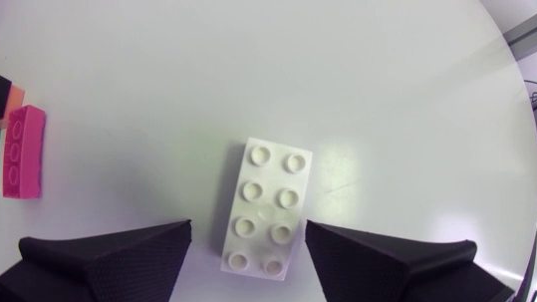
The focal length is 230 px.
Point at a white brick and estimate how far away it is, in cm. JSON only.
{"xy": [267, 208], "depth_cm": 10.5}
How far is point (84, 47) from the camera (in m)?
0.118
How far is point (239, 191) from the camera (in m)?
0.106
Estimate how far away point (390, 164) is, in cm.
12.4
